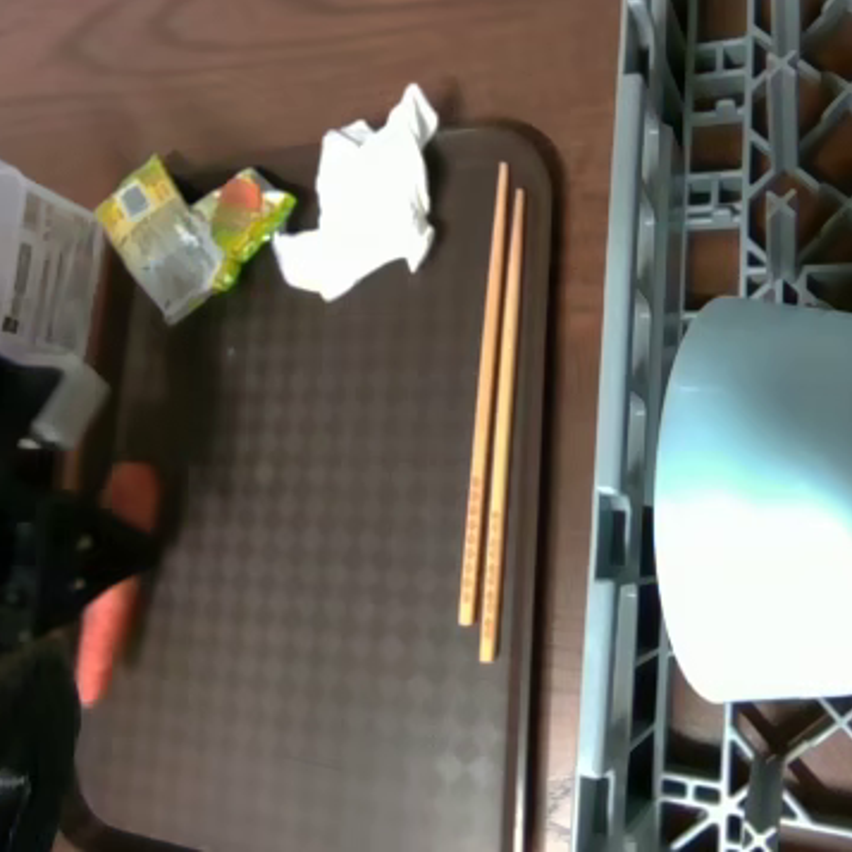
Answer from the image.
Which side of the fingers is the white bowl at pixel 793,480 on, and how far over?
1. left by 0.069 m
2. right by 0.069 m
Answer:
2. right by 0.069 m
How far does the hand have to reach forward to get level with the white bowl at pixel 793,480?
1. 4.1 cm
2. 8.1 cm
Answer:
2. 8.1 cm
